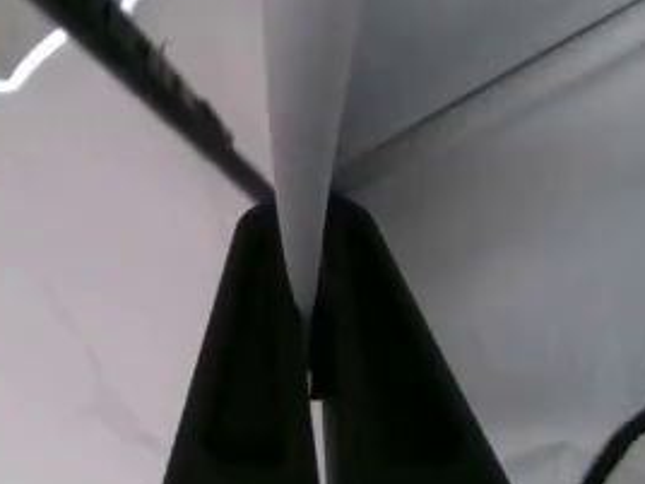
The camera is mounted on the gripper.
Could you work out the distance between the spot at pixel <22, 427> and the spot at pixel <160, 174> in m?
0.46
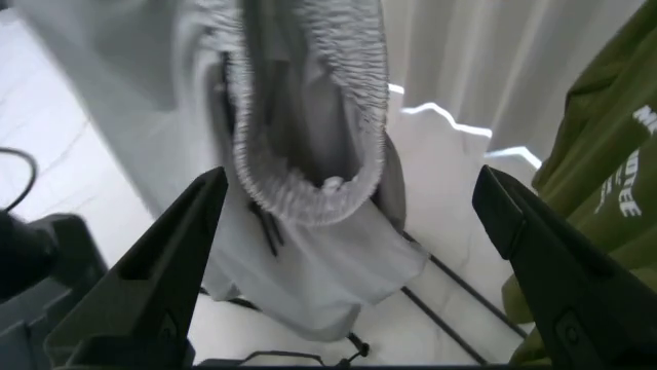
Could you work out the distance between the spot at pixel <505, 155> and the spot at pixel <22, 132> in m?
2.32
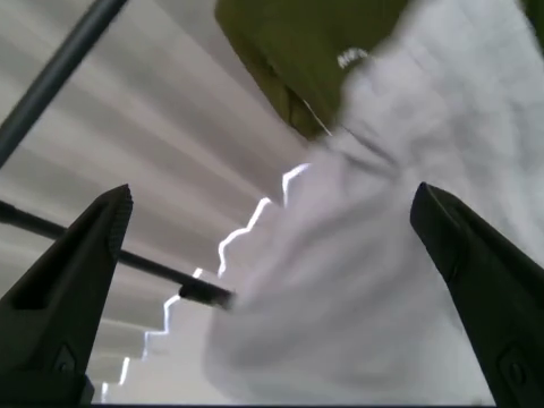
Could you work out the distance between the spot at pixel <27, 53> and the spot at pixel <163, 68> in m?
0.34
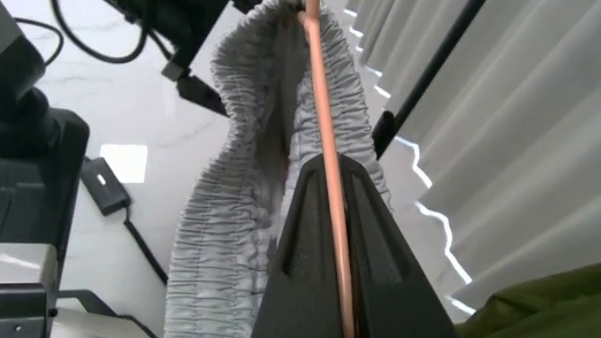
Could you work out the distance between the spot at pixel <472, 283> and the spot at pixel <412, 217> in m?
0.36
